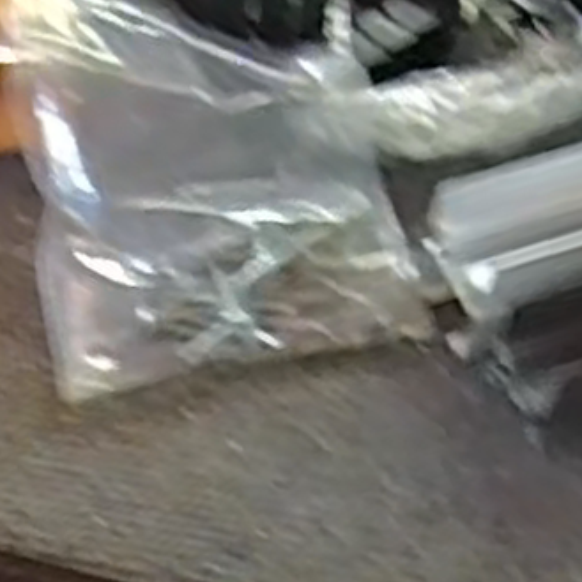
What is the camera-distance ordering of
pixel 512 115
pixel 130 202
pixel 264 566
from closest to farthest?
1. pixel 264 566
2. pixel 130 202
3. pixel 512 115

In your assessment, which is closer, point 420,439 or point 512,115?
point 420,439

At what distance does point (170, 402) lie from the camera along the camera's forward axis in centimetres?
47.2

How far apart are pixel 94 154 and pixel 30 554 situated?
0.145 meters

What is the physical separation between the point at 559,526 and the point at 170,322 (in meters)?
0.148

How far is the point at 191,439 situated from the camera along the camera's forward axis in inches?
18.30

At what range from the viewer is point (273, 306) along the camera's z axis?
494mm

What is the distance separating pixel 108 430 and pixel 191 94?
13.0 cm

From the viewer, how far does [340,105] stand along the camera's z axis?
0.529 meters

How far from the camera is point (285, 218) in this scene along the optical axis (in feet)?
1.674

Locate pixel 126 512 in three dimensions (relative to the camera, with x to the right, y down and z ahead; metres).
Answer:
(-0.054, 0.073, 0.448)

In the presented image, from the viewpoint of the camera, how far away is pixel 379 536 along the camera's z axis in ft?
1.487

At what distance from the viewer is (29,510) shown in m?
0.443

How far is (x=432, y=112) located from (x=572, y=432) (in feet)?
0.445

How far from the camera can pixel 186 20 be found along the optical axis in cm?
54.9

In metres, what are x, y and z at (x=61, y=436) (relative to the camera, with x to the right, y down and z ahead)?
(-0.078, 0.049, 0.461)

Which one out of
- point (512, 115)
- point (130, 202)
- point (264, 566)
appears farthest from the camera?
point (512, 115)

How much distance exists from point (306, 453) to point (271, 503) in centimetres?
2.2

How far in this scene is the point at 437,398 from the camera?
1.603 feet

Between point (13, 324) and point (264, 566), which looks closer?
point (264, 566)

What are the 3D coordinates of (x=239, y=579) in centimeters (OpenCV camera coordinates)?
(-1.6, 9.2, 43.9)

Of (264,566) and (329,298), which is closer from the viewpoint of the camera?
(264,566)

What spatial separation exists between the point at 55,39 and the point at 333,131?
11.2 cm
